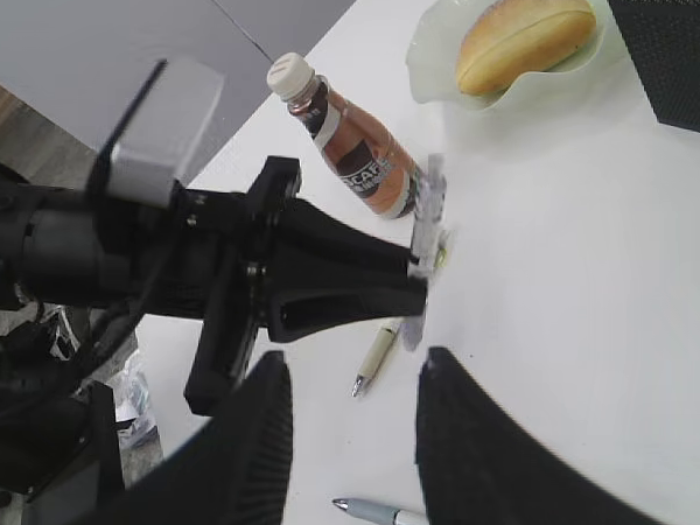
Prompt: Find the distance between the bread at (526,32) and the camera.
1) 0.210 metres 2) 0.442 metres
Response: 2)

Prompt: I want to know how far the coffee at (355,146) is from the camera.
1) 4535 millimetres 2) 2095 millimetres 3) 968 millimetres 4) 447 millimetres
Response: 4)

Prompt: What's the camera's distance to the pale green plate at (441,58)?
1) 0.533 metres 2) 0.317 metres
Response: 1)

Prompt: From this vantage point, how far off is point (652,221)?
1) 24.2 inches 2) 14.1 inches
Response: 2)

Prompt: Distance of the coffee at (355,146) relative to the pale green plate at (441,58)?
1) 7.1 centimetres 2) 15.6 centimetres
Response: 2)

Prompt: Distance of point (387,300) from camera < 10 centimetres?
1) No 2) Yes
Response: 1)

